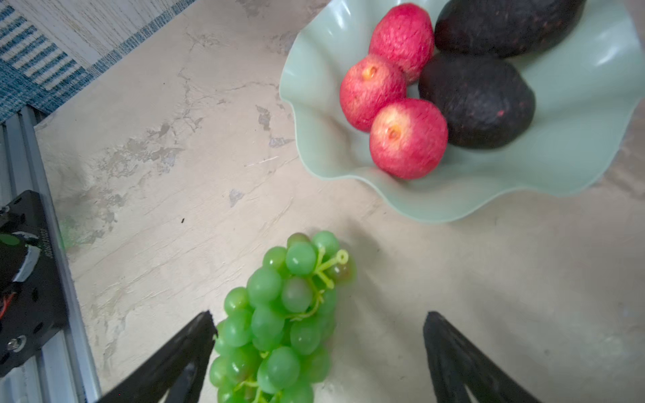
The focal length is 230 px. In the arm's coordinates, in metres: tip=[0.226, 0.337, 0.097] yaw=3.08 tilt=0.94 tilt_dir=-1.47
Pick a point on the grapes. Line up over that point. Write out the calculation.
Grapes: at (275, 306)
Going straight down, the gripper lands at: (340, 324)
Error right in the image: about -0.029 m
Error up in the image: about 0.009 m
Image right, in the arm's axes = (cos(yaw), sin(yaw)) = (cos(3.08), sin(3.08)) = (-0.998, 0.062)
Image up, in the arm's axes = (-sin(yaw), cos(yaw)) = (-0.062, -0.998)
Move = error right * image right + error up * image up = -0.029 * (-0.998, 0.062) + 0.009 * (-0.062, -0.998) = (0.028, -0.011) m
Goal = tip + move = (0.226, 0.337) + (0.028, -0.011) = (0.254, 0.326) m
Length of the move = sqrt(0.028^2 + (-0.011)^2) = 0.030 m
Lined up before moving (within 0.02 m)? 0.030 >= 0.02, so no
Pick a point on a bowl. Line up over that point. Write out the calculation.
Bowl: at (454, 206)
Going straight down, the gripper lands at: (340, 324)
Error right in the image: about 0.076 m
Error up in the image: about 0.059 m
Image right, in the arm's axes = (cos(yaw), sin(yaw)) = (cos(3.08), sin(3.08)) = (-0.998, 0.062)
Image up, in the arm's axes = (-sin(yaw), cos(yaw)) = (-0.062, -0.998)
Move = error right * image right + error up * image up = 0.076 * (-0.998, 0.062) + 0.059 * (-0.062, -0.998) = (-0.080, -0.054) m
Goal = tip + move = (0.226, 0.337) + (-0.080, -0.054) = (0.146, 0.283) m
Length of the move = sqrt((-0.080)^2 + (-0.054)^2) = 0.097 m
Lined up before moving (within 0.02 m)? 0.097 >= 0.02, so no
